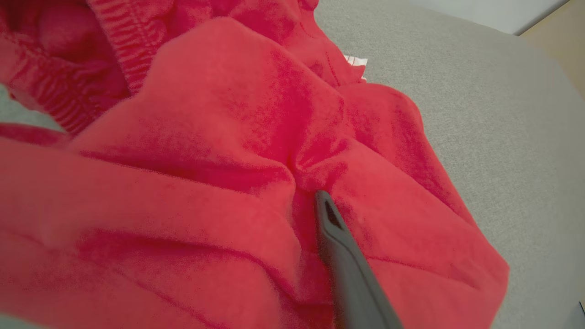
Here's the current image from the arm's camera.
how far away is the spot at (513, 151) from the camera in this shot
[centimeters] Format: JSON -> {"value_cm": 19.8}
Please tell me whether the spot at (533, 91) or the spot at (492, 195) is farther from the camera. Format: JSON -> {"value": "spot at (533, 91)"}
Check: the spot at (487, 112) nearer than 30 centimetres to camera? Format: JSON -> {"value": true}
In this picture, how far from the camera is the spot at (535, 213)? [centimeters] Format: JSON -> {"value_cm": 18.1}
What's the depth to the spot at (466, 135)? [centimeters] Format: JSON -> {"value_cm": 18.8}
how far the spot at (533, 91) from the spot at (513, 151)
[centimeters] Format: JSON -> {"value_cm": 11.8}
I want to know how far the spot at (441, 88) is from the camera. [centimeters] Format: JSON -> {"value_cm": 20.0}
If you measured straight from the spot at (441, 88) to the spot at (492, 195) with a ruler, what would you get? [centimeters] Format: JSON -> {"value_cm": 10.3}
